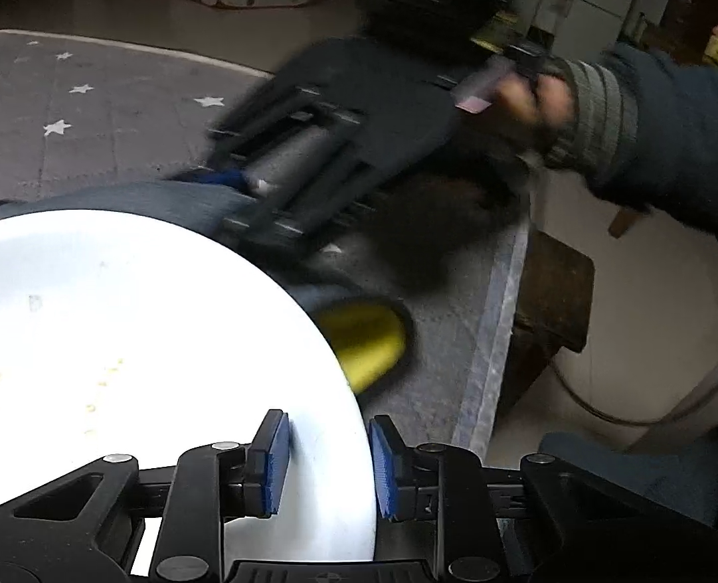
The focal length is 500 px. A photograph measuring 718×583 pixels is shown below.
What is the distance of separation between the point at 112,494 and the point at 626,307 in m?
1.791

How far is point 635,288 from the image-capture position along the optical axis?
166.8 centimetres

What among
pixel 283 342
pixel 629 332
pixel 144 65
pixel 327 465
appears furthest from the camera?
pixel 629 332

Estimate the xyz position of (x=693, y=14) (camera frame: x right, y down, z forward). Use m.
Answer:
(2.865, -2.353, 3.006)

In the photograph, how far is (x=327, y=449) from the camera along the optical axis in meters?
0.134

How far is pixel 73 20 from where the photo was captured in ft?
7.952

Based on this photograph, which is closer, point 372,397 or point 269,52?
point 372,397

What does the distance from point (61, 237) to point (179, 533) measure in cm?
15.9

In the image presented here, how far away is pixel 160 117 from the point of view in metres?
0.358

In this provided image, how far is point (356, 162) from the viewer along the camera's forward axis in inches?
7.53

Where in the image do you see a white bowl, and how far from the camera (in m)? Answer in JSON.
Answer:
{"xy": [66, 369], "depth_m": 0.173}

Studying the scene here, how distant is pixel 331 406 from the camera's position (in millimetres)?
145

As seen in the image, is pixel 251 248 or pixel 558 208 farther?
pixel 558 208

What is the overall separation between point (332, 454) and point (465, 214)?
241 millimetres

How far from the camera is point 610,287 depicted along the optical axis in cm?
162.2

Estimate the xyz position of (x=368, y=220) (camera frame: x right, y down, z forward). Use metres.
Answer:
(0.006, -0.044, 0.308)

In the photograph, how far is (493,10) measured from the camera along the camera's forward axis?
0.177 metres

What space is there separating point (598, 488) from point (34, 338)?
205mm
